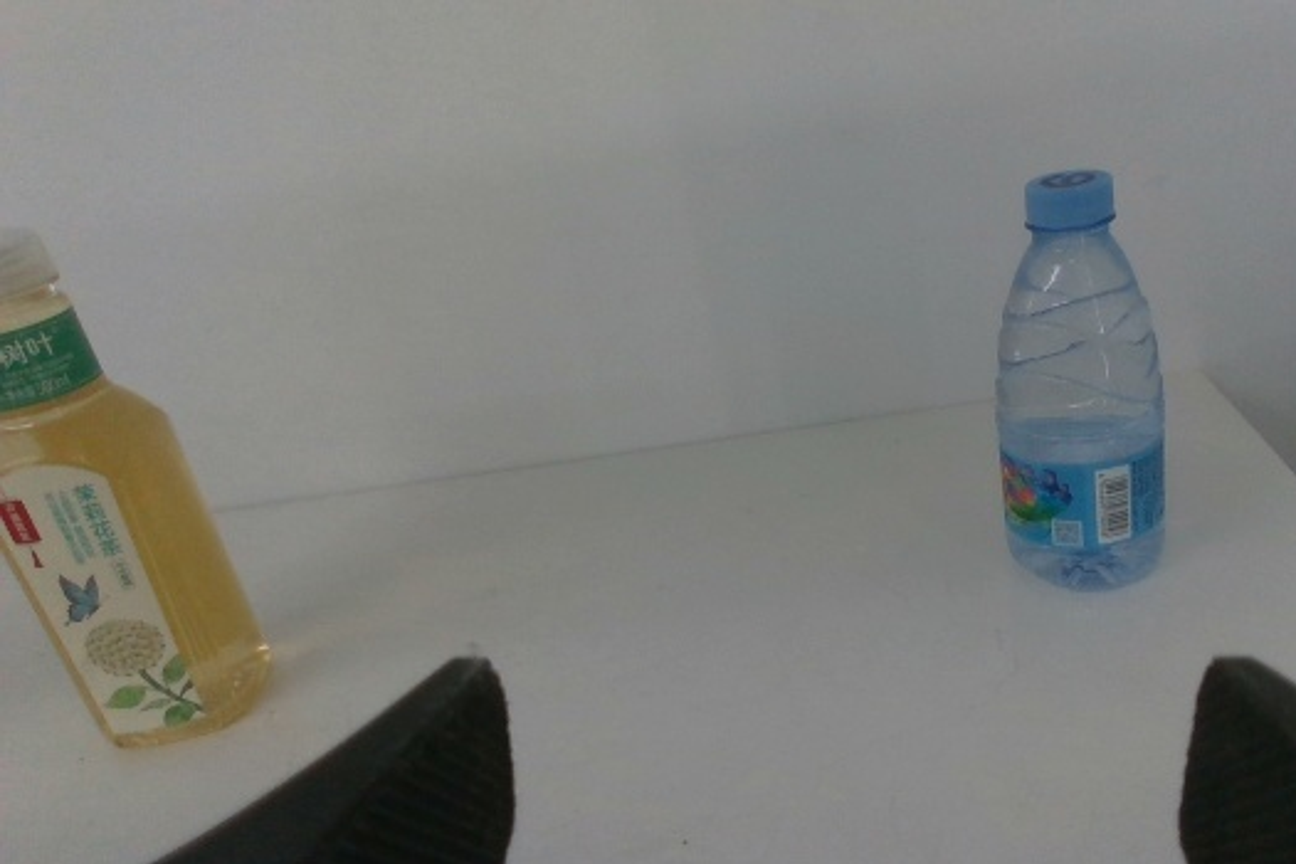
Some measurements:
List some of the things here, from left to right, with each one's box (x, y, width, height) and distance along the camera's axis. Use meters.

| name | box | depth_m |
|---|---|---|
| yellow tea bottle | [0, 230, 269, 516] | 0.420 |
| clear blue water bottle | [997, 170, 168, 420] | 0.414 |

